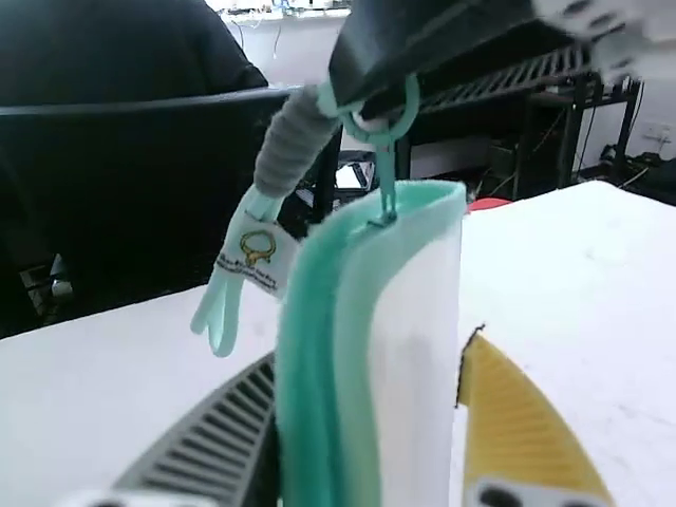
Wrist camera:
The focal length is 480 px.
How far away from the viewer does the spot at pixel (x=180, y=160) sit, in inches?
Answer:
approximately 25.2 in
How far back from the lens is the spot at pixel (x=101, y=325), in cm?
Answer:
approximately 44.1 cm
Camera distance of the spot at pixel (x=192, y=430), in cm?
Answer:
approximately 9.1 cm
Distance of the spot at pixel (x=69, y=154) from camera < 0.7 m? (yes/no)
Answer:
yes
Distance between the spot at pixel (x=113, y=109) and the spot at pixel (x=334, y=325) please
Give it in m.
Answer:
approximately 0.573 m
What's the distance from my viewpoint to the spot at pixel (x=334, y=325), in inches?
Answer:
approximately 3.8 in
